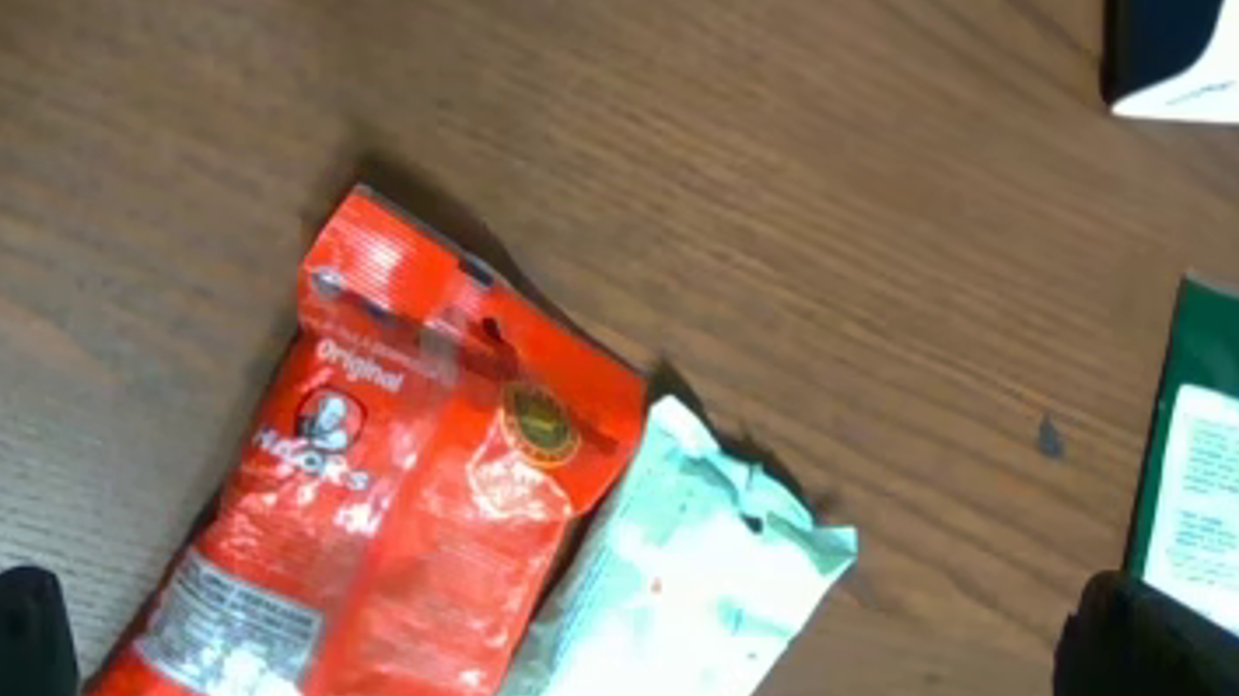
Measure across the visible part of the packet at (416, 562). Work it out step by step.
Actual span ≈ 9.0 cm
Edges: (237, 473), (528, 618)
Apparent span = √((528 - 237)² + (618 - 473)²) = 325 px
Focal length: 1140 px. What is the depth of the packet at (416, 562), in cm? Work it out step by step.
Distance from the camera = focal length × actual span / apparent span = 1140 × 9.0 / 325 = 31.6 cm
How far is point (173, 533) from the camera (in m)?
0.320
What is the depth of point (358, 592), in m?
0.304
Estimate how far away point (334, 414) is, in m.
0.299
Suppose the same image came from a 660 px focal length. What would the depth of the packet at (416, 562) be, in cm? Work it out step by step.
Distance from the camera = focal length × actual span / apparent span = 660 × 9.0 / 325 = 18.3 cm
